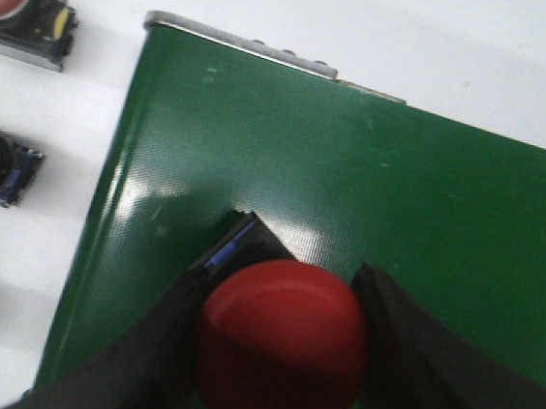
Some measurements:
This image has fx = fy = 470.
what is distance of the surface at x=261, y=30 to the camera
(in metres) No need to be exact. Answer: Approx. 0.26 m
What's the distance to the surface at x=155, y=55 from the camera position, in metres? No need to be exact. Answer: Approx. 0.19 m
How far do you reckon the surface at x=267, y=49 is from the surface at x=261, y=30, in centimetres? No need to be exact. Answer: Approx. 8 cm
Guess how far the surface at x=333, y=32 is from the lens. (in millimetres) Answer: Approx. 269 mm
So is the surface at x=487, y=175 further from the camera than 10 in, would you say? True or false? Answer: False
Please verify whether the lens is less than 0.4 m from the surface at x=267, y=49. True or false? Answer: True
